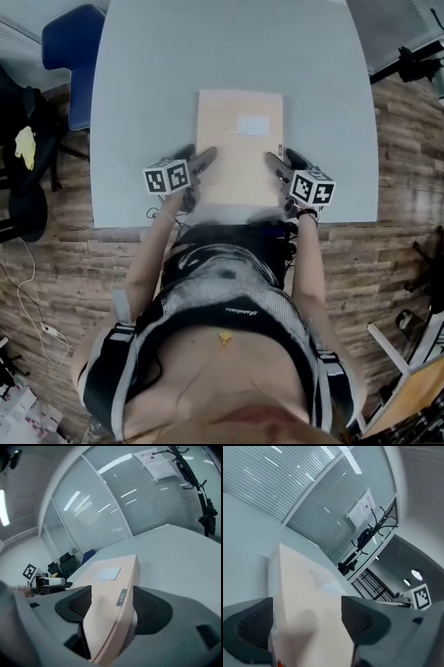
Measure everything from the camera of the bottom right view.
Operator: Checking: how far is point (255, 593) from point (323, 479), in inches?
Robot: Approximately 37.5 in.
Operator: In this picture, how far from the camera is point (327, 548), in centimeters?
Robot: Depth: 119.7 cm.
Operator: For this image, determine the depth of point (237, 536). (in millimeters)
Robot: The camera is 177 mm from point (237, 536).
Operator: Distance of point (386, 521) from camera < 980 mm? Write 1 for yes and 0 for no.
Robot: 0
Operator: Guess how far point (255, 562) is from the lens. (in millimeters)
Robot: Estimated at 184 mm.
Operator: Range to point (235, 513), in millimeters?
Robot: About 231 mm from the camera.
